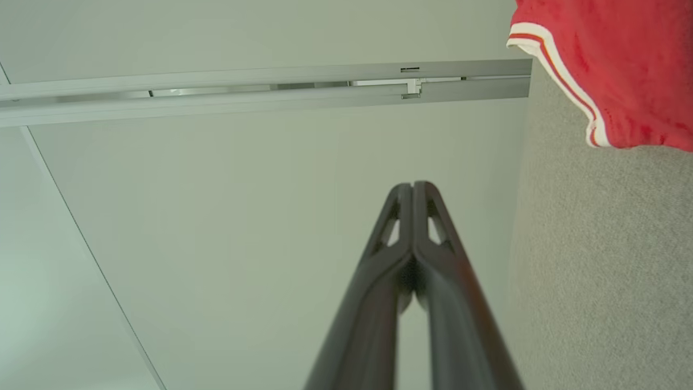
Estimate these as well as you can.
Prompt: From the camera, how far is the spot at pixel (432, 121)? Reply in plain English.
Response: The spot at pixel (432, 121) lies at roughly 60.2cm from the camera.

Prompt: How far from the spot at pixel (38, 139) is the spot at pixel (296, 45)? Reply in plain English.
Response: The Euclidean distance from the spot at pixel (296, 45) to the spot at pixel (38, 139) measures 43.2cm.

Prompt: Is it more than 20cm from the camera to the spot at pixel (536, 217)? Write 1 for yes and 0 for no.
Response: 1

